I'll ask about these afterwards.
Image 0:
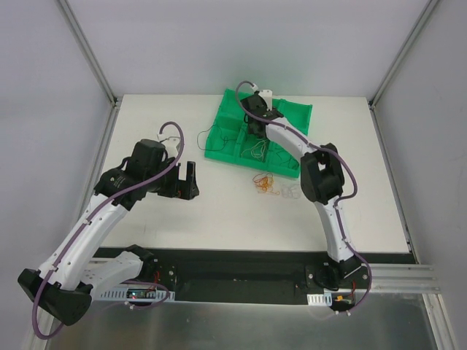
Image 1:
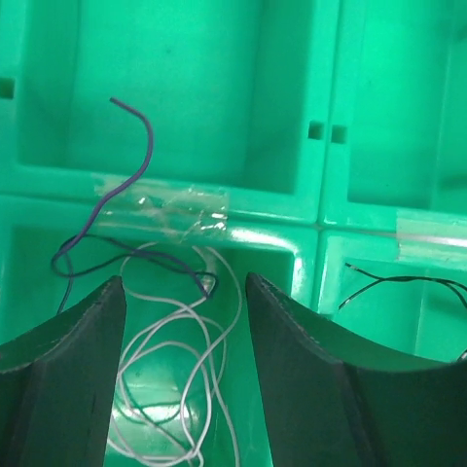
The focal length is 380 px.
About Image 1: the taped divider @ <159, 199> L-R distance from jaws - 0.9 cm to the left
